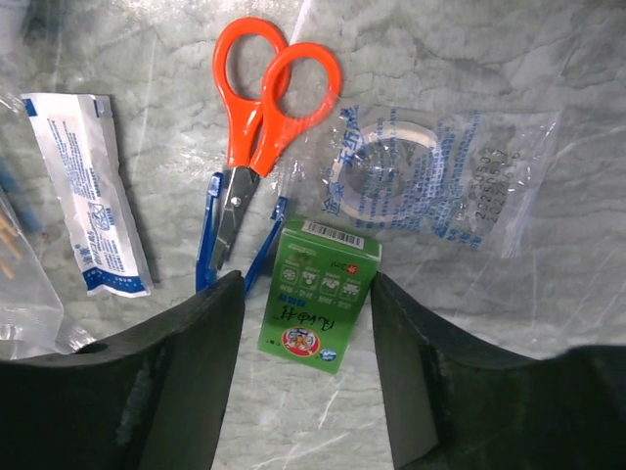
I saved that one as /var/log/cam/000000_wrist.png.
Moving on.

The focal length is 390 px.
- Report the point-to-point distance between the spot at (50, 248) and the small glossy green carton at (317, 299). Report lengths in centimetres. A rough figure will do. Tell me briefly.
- I'd say 13 centimetres.
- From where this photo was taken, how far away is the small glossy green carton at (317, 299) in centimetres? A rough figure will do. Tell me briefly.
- The small glossy green carton at (317, 299) sits about 14 centimetres away.
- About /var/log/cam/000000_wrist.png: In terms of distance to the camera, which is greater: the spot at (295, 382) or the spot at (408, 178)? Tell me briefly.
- The farther one is the spot at (295, 382).
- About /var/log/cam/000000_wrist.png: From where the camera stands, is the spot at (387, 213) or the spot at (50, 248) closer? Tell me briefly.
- It's the spot at (387, 213).
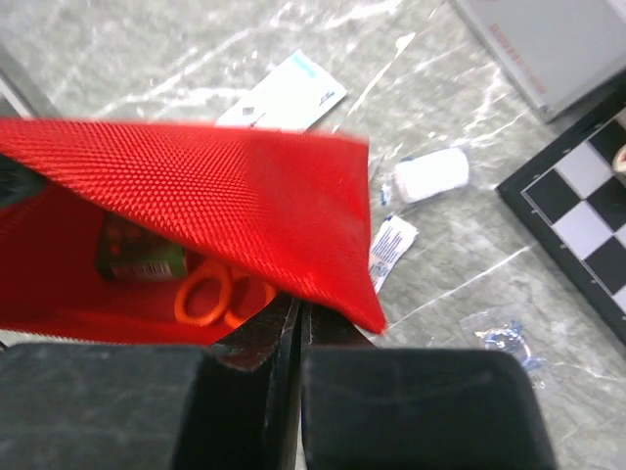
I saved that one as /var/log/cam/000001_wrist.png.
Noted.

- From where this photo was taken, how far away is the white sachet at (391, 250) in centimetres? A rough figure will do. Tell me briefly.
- Its depth is about 31 centimetres.
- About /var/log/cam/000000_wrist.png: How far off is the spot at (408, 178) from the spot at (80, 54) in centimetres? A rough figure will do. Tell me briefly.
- 12 centimetres
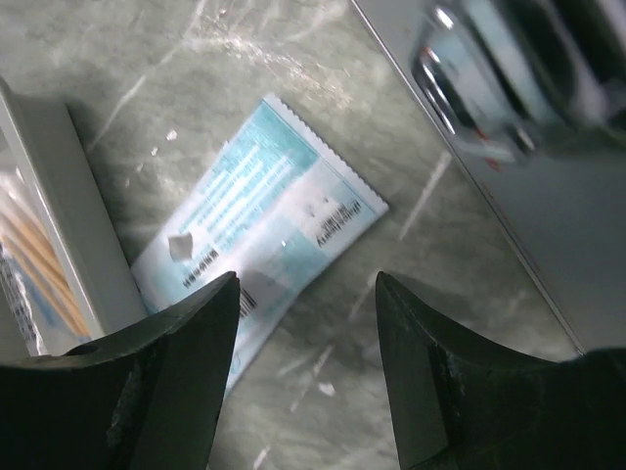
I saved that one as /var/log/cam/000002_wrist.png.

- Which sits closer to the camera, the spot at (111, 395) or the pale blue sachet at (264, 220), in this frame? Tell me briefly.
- That's the spot at (111, 395).
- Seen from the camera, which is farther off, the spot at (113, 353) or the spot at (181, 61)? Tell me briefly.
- It's the spot at (181, 61).
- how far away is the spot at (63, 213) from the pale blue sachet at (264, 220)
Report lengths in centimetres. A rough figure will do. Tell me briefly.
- The distance is about 7 centimetres.
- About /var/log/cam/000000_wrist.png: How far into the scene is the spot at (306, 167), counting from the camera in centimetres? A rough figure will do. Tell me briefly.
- Approximately 14 centimetres.
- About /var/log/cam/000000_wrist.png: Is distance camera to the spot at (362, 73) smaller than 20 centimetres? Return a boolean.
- true
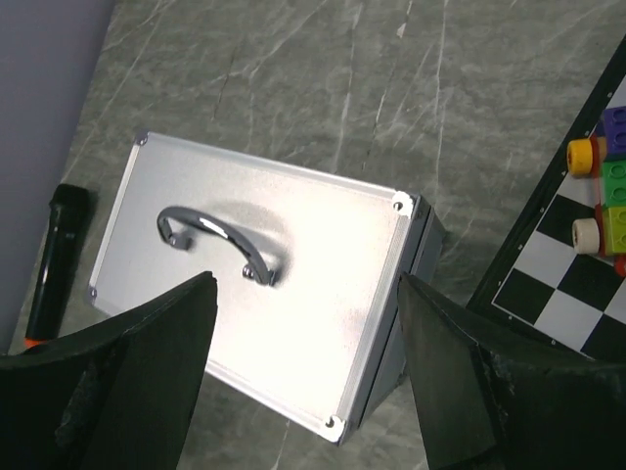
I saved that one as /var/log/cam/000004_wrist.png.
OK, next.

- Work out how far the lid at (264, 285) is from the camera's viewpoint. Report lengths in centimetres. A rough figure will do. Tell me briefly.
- I'd say 26 centimetres.
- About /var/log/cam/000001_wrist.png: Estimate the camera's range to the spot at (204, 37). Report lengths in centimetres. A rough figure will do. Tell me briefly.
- Estimated at 35 centimetres.
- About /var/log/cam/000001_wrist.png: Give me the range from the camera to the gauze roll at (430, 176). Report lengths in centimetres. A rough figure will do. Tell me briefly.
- Its depth is about 30 centimetres.
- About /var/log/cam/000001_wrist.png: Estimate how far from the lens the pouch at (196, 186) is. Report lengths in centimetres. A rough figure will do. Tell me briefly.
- It's about 9 centimetres away.
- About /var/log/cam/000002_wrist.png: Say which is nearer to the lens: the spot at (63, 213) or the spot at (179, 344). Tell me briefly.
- Should be the spot at (179, 344).
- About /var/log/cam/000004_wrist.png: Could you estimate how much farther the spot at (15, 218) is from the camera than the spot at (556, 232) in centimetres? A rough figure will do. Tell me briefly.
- Something like 30 centimetres.
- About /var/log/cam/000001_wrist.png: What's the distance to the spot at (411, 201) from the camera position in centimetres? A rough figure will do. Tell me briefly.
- That's 31 centimetres.
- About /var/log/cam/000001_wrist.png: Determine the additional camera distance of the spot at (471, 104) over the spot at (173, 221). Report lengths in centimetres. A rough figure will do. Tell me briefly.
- Close to 26 centimetres.
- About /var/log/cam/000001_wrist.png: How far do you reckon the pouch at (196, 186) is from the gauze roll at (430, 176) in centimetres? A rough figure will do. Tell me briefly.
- I'd say 25 centimetres.
